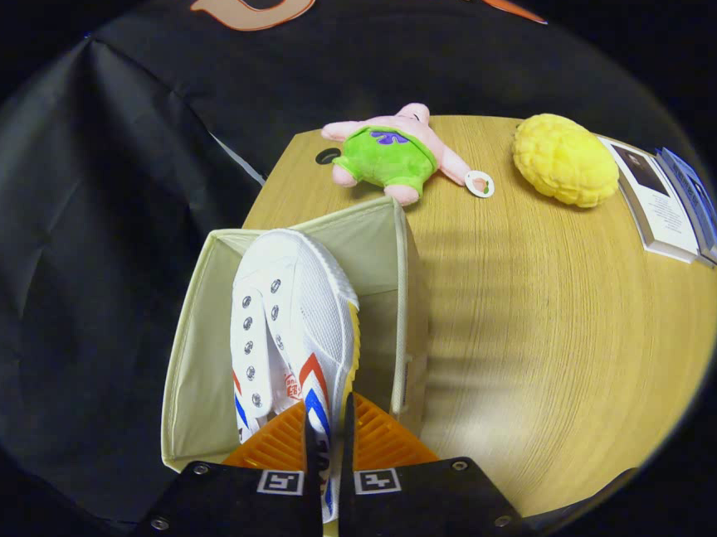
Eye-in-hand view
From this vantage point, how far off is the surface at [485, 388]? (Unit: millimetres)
295 mm

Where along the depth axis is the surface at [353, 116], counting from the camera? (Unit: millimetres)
752 mm

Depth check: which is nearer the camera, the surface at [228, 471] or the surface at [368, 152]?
the surface at [228, 471]

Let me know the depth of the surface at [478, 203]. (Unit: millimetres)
396 mm

